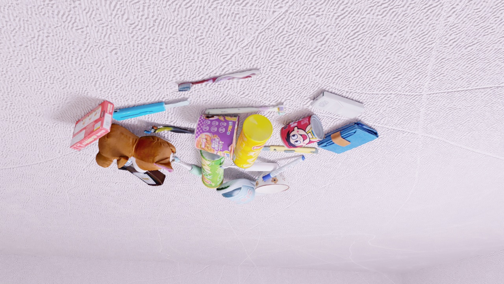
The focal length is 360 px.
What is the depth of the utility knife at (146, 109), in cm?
86.1
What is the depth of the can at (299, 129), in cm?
90.9
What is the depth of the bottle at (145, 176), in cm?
109.9
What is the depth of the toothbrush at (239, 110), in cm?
86.4
